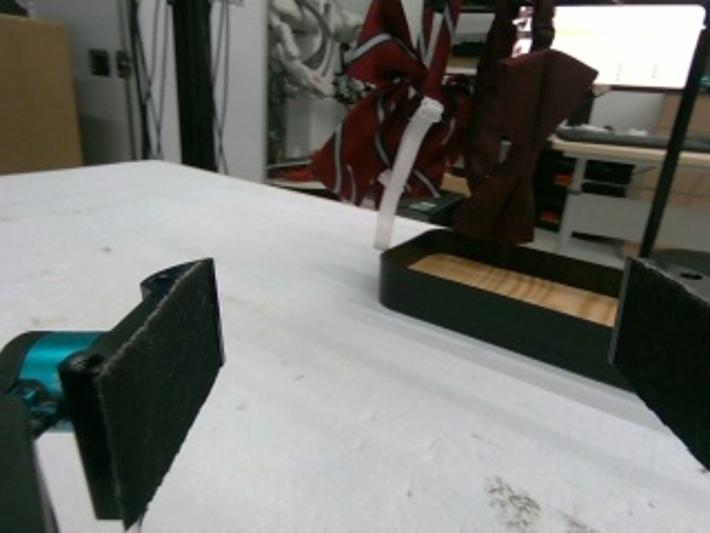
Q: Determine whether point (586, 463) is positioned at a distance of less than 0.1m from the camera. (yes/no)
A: No.
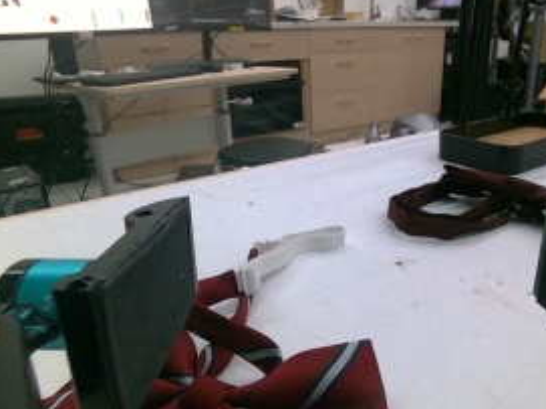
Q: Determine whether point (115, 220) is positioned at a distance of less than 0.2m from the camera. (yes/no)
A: No.
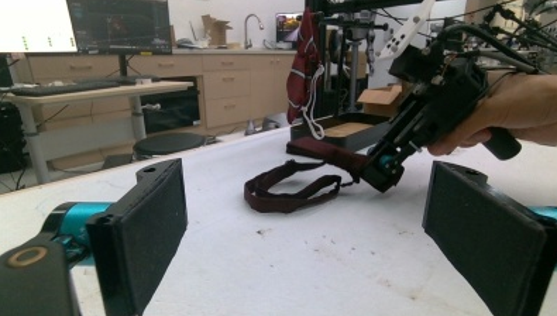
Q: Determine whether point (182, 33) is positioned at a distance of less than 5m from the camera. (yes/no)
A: Yes.
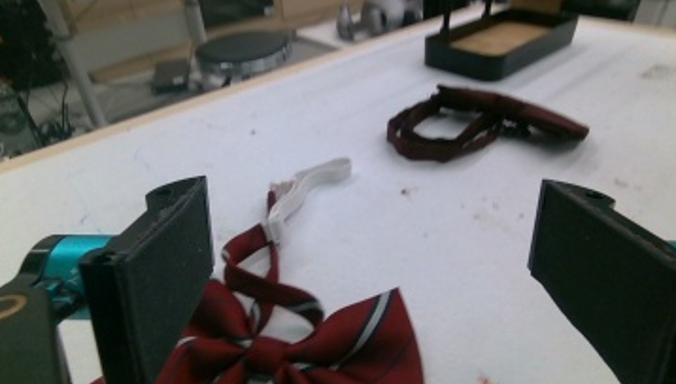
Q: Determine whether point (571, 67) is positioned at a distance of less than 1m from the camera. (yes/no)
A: Yes.
